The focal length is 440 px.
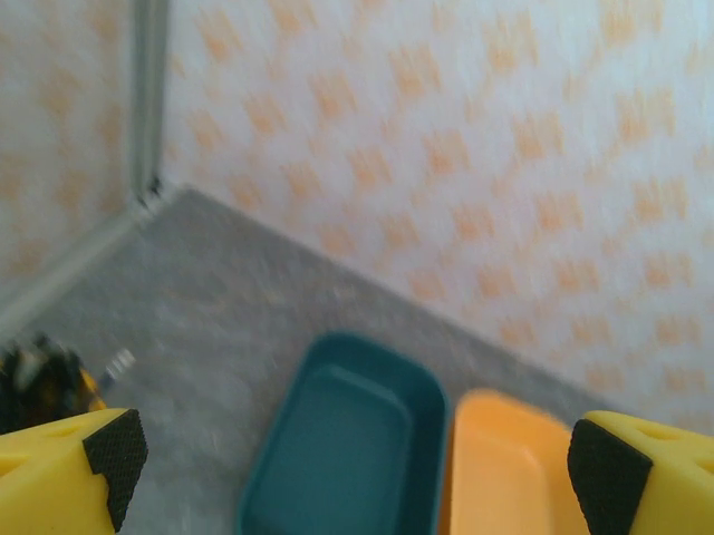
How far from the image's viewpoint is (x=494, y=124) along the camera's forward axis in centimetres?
45.6

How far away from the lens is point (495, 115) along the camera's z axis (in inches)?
17.74

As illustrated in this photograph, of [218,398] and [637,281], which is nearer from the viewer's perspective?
[218,398]

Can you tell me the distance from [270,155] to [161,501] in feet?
1.309

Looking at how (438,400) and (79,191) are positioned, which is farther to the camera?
(79,191)

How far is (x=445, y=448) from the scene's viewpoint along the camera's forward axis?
0.426 metres

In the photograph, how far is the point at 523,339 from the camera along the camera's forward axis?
2.032 feet

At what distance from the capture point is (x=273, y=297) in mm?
556

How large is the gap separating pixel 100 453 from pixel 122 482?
0.036 ft

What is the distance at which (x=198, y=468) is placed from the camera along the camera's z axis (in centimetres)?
39.8

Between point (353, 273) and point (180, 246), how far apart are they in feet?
0.772

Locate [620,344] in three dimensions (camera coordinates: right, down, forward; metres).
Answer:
(0.356, 0.101, 0.575)

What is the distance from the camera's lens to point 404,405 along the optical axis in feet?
1.654

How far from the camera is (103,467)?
0.079 metres

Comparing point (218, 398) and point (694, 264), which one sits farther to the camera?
point (694, 264)

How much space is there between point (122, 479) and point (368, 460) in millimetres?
406

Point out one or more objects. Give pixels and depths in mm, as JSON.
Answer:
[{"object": "orange tub", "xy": [508, 474], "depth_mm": 500}]

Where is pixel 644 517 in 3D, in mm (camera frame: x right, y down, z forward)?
(48, 41, 72)
